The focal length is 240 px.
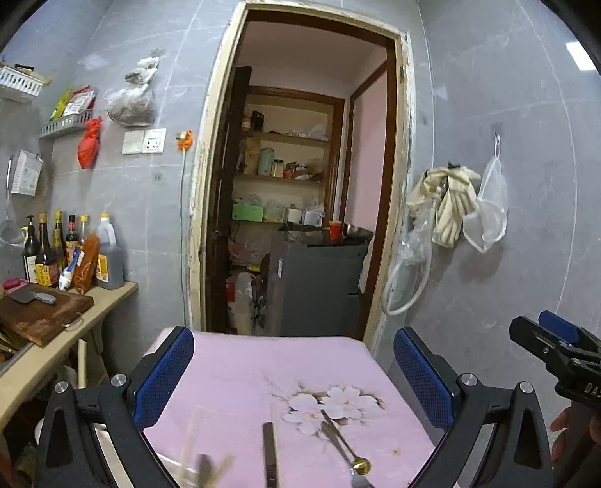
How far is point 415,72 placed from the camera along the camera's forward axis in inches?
29.33

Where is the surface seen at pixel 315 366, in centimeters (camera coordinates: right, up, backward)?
(3.3, -26.0, -46.5)

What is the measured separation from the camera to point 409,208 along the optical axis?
80.1 centimetres

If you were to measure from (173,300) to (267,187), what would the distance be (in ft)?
4.912

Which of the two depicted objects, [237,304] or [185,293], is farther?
[237,304]

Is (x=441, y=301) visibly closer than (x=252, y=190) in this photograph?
Yes

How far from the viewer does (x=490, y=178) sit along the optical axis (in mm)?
468

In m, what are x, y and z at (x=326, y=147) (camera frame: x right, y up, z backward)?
(0.239, 0.869, -2.036)

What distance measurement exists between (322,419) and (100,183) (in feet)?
3.232

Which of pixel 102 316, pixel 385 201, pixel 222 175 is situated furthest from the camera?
pixel 222 175

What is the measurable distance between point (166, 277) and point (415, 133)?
1.076 metres

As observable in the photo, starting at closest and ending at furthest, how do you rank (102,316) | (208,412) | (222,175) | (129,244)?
1. (208,412)
2. (102,316)
3. (129,244)
4. (222,175)

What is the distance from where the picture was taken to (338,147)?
6.395ft

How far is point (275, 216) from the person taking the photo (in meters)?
2.033

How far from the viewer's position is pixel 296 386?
39.9 centimetres

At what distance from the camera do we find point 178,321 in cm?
77.6

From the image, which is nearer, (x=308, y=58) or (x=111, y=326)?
(x=111, y=326)

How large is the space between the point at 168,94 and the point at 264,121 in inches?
56.94

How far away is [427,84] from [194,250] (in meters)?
1.148

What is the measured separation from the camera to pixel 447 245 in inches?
27.02

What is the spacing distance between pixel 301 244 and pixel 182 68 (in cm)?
97.5

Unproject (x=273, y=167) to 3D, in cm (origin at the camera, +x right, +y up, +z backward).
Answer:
(-23.1, 66.7, -199.9)

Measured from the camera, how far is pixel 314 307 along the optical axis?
125.6 centimetres
